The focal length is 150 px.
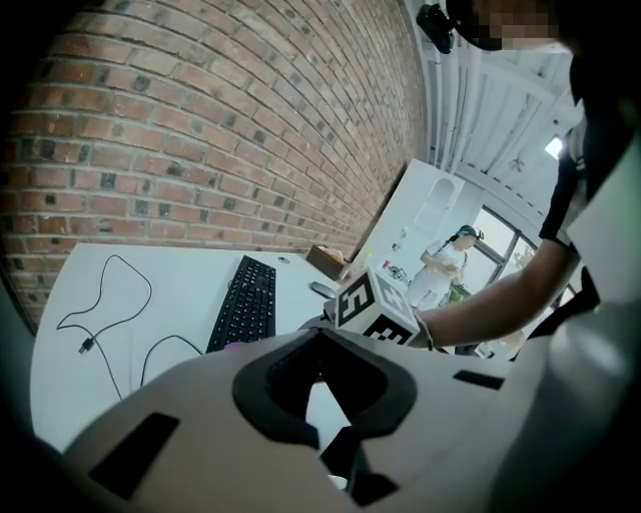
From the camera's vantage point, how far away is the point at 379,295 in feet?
0.42

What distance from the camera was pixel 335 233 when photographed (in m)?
1.09

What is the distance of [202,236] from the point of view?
433mm

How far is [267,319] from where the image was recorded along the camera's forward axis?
0.32m

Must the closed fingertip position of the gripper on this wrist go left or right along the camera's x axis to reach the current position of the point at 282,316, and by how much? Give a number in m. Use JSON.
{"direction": "left", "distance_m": 0.106}

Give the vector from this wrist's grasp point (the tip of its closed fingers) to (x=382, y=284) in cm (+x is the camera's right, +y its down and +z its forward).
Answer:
(5.8, -2.3, 4.2)

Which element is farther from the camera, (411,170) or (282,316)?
(411,170)

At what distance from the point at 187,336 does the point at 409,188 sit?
1745 millimetres

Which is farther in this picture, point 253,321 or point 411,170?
point 411,170

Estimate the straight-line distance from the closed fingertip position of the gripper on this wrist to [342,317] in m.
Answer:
0.05

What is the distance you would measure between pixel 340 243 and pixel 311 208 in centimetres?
54.7

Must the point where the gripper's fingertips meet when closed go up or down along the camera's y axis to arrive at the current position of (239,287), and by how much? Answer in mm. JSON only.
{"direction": "down", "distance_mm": 28}

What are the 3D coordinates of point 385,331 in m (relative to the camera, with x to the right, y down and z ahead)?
(0.059, 0.069, 0.122)

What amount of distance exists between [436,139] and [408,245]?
5.031 feet

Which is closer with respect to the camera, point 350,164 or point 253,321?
point 253,321

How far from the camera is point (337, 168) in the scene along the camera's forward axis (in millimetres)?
718

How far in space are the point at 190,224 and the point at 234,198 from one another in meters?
0.17

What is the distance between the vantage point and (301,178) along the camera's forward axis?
0.60 m

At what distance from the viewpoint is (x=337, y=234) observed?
1120 mm

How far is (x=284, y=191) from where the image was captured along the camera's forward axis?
58.4 cm

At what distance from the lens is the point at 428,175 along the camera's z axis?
1177 millimetres

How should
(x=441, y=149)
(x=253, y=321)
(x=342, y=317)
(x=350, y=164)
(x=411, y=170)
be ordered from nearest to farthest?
(x=342, y=317) → (x=253, y=321) → (x=350, y=164) → (x=411, y=170) → (x=441, y=149)

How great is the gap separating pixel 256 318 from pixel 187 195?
39.0 cm

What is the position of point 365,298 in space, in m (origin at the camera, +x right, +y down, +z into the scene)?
(0.044, 0.042, 0.141)

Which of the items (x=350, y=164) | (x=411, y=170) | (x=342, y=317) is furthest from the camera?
(x=411, y=170)

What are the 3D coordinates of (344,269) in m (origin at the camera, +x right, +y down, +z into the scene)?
(0.119, 0.069, 0.736)

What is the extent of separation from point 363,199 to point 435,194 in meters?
0.76
